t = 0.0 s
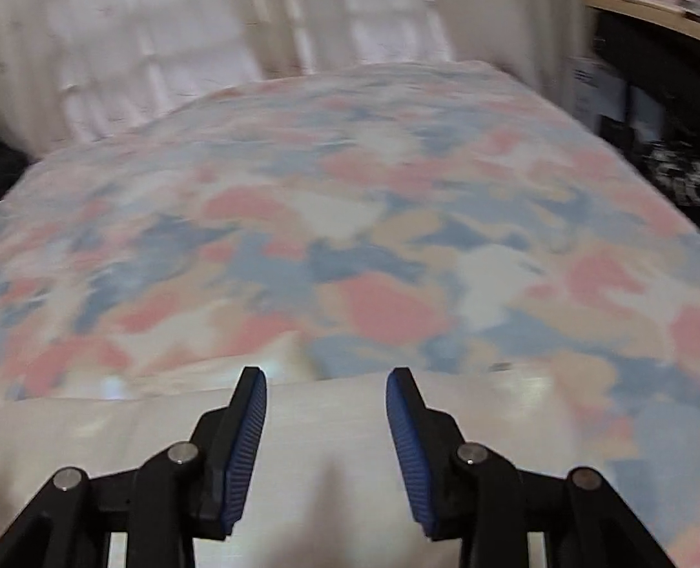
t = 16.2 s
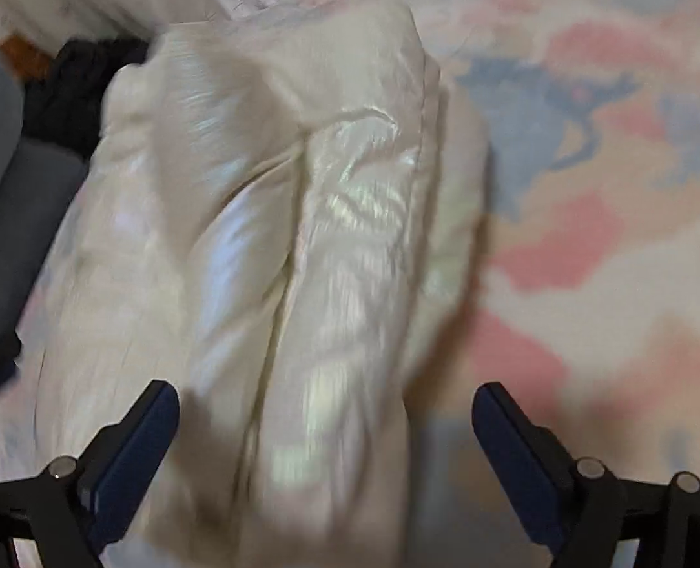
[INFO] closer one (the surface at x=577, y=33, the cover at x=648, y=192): the cover at x=648, y=192
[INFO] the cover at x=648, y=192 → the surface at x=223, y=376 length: 0.21 meters
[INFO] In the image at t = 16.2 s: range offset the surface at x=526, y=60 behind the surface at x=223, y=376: 0.13 meters
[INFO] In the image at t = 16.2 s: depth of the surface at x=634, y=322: 0.13 meters
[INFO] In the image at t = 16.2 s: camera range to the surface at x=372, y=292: 0.12 meters
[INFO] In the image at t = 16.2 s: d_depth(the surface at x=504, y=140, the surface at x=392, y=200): 0.08 meters
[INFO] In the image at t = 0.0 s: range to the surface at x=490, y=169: 0.52 meters
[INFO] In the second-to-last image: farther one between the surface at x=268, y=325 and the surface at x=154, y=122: the surface at x=154, y=122
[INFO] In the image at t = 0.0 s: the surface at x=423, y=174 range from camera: 0.53 meters
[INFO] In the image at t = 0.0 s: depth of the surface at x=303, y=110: 0.78 meters
